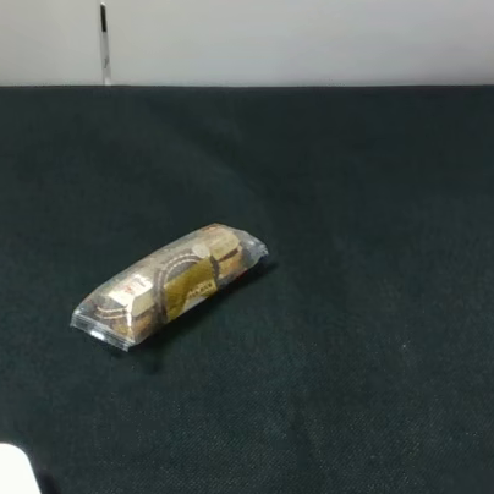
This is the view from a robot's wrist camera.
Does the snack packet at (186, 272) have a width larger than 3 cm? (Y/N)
Y
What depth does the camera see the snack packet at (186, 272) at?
47.4 cm
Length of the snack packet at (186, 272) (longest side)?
12.5 cm
